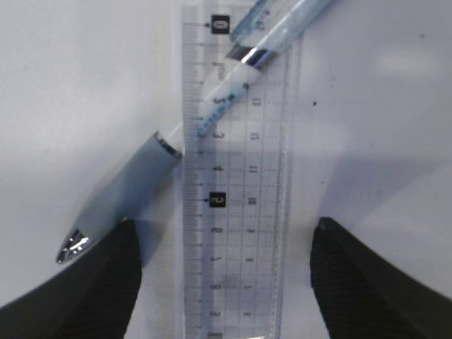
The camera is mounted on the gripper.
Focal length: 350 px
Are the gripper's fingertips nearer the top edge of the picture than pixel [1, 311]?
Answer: Yes.
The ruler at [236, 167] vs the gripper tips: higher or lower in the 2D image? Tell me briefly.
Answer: The ruler at [236, 167] is higher in the 2D image.
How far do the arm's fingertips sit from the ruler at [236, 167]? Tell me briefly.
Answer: Measured at the fingertips, my distance to the ruler at [236, 167] is 2.6 centimeters.
